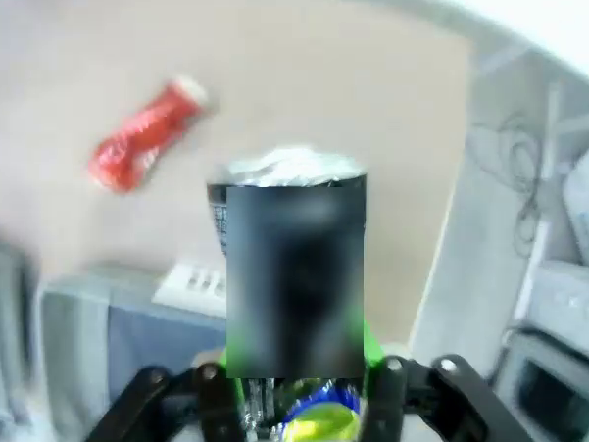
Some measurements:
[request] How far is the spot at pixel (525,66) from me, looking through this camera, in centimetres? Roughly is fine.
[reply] 115 cm
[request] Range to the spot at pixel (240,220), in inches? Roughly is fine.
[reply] 4 in
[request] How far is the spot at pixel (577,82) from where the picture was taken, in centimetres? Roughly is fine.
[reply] 115 cm
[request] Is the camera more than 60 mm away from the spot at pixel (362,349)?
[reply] Yes
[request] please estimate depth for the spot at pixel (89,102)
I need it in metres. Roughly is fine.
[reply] 0.32 m
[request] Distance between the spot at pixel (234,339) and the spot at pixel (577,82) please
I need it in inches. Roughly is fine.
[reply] 72 in
